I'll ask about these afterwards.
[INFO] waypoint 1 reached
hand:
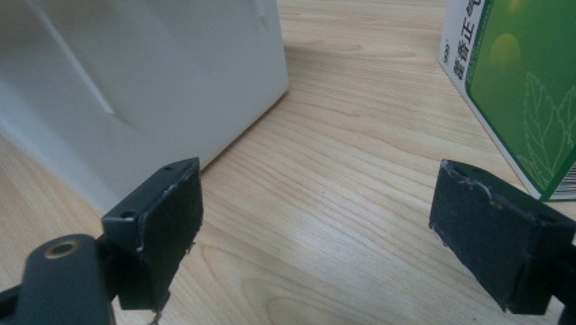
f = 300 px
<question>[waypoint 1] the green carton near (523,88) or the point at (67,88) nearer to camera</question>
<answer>point at (67,88)</answer>
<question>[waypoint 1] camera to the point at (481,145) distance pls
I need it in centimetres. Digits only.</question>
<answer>16.6</answer>
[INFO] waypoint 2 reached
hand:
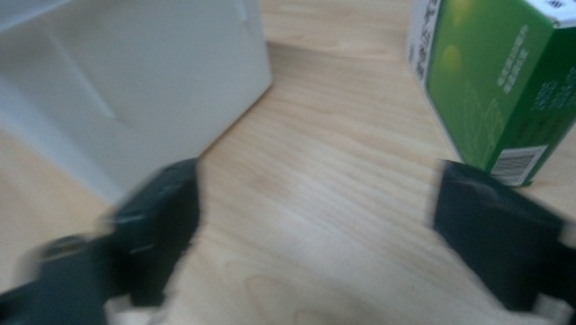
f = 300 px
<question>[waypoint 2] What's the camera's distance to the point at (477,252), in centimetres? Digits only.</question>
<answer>7.2</answer>
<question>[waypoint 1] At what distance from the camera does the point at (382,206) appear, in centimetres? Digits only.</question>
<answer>14.8</answer>
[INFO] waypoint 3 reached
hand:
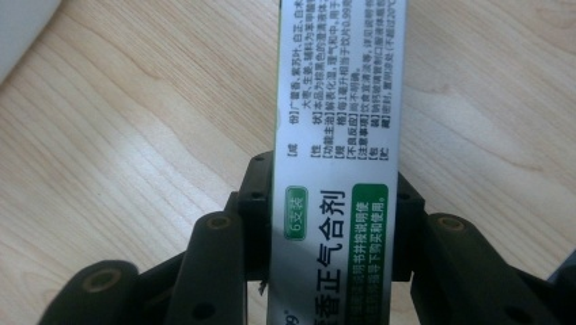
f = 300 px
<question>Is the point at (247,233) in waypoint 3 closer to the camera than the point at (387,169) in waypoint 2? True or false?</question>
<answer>true</answer>
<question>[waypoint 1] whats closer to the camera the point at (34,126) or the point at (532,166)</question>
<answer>point at (34,126)</answer>
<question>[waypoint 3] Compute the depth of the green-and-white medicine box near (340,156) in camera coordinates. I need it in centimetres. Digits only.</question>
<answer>7.0</answer>
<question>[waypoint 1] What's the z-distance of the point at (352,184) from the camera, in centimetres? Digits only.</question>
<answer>16.1</answer>
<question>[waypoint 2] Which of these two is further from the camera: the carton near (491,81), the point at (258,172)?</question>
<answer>point at (258,172)</answer>
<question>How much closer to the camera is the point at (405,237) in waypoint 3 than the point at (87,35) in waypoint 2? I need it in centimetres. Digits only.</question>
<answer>4.6</answer>
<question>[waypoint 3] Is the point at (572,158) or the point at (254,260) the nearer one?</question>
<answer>point at (254,260)</answer>
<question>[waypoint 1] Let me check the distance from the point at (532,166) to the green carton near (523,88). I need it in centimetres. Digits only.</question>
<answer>3.6</answer>
